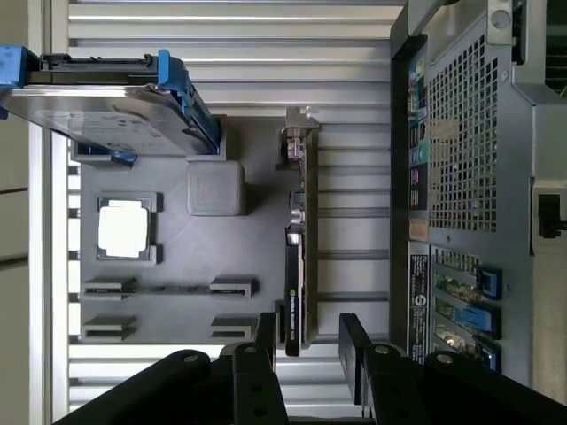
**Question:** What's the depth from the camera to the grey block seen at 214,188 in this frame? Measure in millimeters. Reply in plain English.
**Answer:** The z-distance from the camera to the grey block seen at 214,188 is 180 millimeters.

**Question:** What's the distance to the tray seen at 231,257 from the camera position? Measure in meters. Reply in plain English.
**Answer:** The distance between the lens and the tray seen at 231,257 is 0.319 meters.

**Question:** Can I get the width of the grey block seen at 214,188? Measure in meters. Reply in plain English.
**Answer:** The real-world width of the grey block seen at 214,188 is close to 0.029 meters.

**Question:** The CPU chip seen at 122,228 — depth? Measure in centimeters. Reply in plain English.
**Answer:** The z-distance from the camera to the CPU chip seen at 122,228 is 30.2 centimeters.

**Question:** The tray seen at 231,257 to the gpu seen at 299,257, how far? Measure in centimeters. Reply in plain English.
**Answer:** The distance separating the tray seen at 231,257 and the gpu seen at 299,257 is roughly 9.4 centimeters.

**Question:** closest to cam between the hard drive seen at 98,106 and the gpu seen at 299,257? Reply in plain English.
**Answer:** Between the hard drive seen at 98,106 and the gpu seen at 299,257, the one more in the foreground is the hard drive.

